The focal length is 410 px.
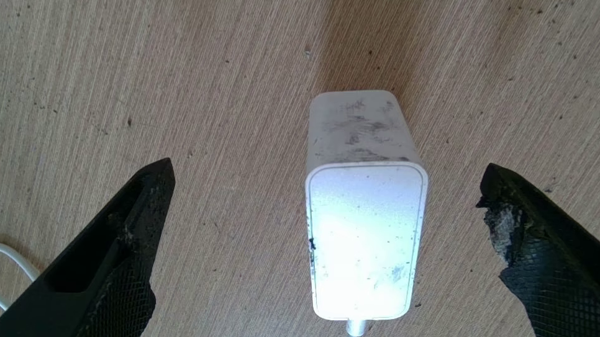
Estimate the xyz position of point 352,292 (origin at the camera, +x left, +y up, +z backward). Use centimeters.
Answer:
(-1.4, -3.3, -10.5)

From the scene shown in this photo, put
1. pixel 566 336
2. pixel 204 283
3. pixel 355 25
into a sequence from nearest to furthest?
pixel 566 336
pixel 355 25
pixel 204 283

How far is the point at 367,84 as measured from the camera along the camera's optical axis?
140mm

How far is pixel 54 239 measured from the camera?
0.168 metres

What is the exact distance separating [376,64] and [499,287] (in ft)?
0.324

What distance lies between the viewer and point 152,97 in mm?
149

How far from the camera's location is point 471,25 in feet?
0.439

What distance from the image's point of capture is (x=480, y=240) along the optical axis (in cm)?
15.2

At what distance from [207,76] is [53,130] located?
6.8 cm

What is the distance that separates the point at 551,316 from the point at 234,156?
10.8 centimetres

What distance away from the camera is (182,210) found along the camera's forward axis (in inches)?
6.26

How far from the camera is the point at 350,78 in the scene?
14.0cm

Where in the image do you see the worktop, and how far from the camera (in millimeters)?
(245, 87), 143 millimeters

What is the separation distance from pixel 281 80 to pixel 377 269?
0.074 meters

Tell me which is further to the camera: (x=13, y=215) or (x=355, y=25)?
(x=13, y=215)

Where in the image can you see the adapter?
(364, 235)

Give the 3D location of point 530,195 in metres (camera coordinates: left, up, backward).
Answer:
(-0.059, -0.007, -0.103)

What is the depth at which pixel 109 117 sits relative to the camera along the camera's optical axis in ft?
0.502

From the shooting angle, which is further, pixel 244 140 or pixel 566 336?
pixel 244 140
